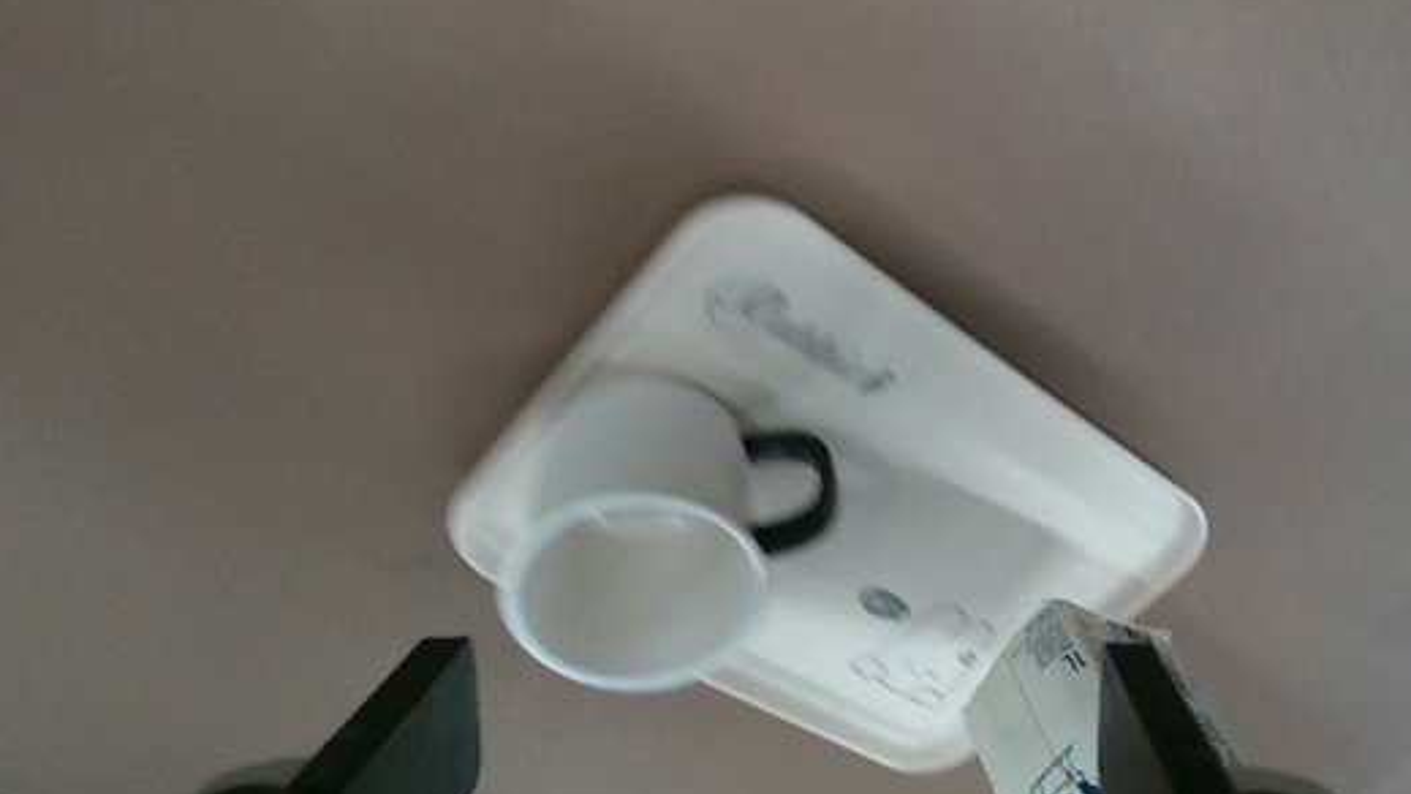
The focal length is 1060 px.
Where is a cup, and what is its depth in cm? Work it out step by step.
Location: (632, 580)
Opposite edges: (600, 687), (717, 403)
Size in the image = √((717 - 600)² + (687 - 403)²) = 307 px
Physical size ≈ 11.7 cm
Depth = focal length × physical size / size in the image = 1060 × 11.7 / 307 = 40.4 cm
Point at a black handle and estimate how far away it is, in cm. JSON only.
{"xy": [781, 444], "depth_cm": 45.8}
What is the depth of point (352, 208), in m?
0.389
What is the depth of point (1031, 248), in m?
0.436
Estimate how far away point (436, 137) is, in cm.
38.1
